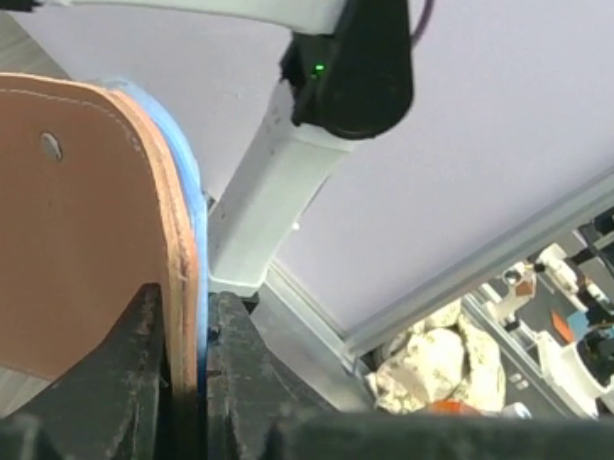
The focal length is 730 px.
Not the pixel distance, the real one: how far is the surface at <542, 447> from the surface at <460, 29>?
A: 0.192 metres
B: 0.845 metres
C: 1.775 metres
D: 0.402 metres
B
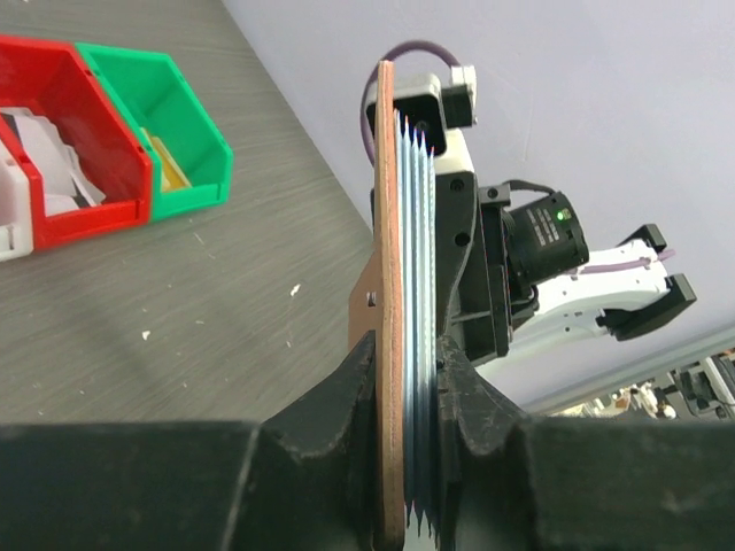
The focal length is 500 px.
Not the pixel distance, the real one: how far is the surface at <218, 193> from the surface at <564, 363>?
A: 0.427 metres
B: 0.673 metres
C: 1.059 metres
B
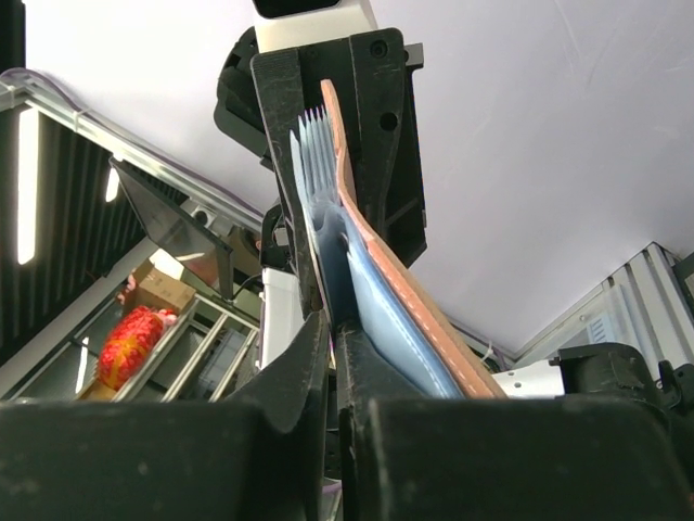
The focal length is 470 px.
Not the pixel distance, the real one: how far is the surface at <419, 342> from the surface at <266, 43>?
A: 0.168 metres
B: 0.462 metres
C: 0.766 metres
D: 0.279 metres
A
